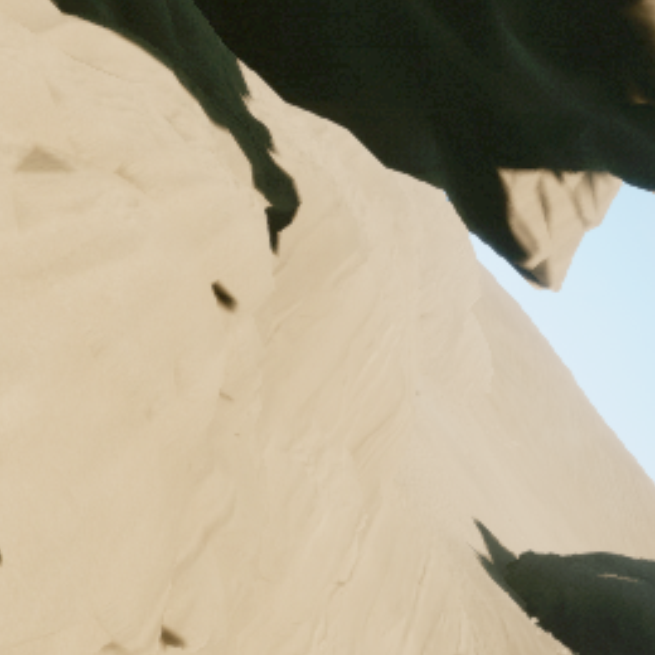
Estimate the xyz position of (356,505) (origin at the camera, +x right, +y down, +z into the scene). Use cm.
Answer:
(74, 371, 1724)

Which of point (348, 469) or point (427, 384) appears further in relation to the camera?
point (427, 384)

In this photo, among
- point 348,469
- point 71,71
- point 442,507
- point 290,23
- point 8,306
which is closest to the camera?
point 8,306

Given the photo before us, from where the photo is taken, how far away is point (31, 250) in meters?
6.28

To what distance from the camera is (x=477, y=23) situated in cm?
1005

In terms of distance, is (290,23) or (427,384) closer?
(290,23)

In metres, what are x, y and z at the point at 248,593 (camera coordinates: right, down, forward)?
(-0.88, 3.35, 10.72)

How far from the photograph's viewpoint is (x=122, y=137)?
8.23 metres

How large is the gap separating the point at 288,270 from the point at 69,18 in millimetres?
5995

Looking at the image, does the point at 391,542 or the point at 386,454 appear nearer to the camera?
the point at 391,542

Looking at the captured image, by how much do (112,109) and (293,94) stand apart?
5.71 m

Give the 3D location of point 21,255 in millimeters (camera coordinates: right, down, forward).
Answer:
(-2031, -508, 6205)

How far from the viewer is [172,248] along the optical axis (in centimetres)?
805

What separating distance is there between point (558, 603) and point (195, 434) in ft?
123

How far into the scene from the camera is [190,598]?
28.6 ft

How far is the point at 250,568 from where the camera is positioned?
1046 centimetres

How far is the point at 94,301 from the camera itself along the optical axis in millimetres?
6732

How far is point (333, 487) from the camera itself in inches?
658

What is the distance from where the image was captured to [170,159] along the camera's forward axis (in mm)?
8713

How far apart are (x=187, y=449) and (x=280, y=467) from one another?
615 cm

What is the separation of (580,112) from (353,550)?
32.5 feet

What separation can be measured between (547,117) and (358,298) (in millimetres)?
8645

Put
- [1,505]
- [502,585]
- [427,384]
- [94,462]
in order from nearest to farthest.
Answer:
[1,505]
[94,462]
[502,585]
[427,384]
